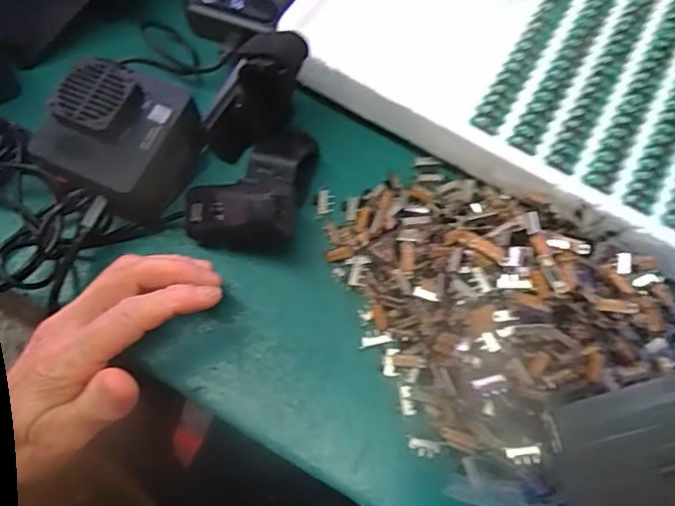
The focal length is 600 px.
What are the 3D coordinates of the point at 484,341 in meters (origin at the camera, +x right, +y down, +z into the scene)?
(0.080, 0.048, 0.327)

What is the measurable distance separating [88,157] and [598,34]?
339mm

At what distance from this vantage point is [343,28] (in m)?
0.43

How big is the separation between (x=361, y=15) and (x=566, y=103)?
16.3 centimetres

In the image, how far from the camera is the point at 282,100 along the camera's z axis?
1.250ft

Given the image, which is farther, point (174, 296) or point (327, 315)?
point (327, 315)

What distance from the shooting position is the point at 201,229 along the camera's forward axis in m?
0.35

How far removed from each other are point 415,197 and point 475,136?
0.05m

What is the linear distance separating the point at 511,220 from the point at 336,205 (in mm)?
109

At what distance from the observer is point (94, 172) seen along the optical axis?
13.35 inches

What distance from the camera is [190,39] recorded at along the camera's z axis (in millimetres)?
429

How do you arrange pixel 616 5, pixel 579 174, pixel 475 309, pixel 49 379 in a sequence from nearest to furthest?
pixel 49 379
pixel 475 309
pixel 579 174
pixel 616 5

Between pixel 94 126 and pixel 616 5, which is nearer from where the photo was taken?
pixel 94 126

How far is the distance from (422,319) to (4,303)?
0.25 meters

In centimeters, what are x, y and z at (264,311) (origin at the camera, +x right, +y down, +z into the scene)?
(-4.4, 3.6, 36.4)

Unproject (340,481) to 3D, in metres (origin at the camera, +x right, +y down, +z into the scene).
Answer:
(0.002, 0.126, 0.330)

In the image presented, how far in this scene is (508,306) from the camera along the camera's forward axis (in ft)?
1.05

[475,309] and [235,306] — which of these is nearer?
[475,309]

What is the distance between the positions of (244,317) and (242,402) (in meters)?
0.05

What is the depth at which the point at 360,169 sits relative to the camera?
394 millimetres

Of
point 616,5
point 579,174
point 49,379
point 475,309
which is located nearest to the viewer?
point 49,379

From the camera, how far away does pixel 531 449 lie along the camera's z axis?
12.91 inches

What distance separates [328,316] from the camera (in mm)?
361
